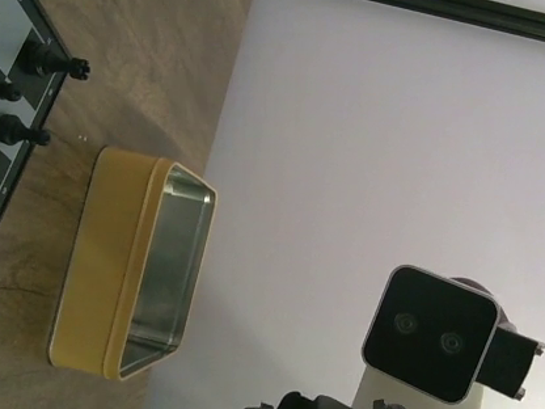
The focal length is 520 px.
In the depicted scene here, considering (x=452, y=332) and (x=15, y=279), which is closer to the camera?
(x=452, y=332)

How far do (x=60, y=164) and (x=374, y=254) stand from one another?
0.49 metres

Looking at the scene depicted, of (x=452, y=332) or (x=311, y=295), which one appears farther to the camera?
(x=311, y=295)

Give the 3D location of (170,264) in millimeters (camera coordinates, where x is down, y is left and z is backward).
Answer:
(67, 112, -582)

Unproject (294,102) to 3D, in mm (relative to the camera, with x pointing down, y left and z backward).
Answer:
(-154, -34, -800)

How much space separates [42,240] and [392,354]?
274 millimetres

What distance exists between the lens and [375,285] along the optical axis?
0.74m

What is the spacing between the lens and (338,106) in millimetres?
794

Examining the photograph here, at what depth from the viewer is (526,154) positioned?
0.76 m

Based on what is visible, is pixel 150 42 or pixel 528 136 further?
pixel 528 136

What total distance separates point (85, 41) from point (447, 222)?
558 millimetres

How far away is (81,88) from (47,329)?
0.593 ft

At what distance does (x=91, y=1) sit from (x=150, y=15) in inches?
3.83

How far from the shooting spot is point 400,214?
2.481ft

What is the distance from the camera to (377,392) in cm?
19.6

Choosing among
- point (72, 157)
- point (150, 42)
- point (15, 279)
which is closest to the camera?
point (15, 279)

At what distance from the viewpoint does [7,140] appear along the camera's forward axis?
27.8 cm

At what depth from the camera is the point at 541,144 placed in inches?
29.82

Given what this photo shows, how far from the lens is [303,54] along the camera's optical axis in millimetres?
814

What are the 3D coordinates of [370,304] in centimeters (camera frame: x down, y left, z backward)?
(14.7, -14.3, -73.5)

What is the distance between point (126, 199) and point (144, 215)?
0.02 m

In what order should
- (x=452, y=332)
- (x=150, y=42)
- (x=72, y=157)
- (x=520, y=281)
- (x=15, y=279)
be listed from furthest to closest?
1. (x=520, y=281)
2. (x=150, y=42)
3. (x=72, y=157)
4. (x=15, y=279)
5. (x=452, y=332)

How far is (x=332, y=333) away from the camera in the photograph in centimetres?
73.1
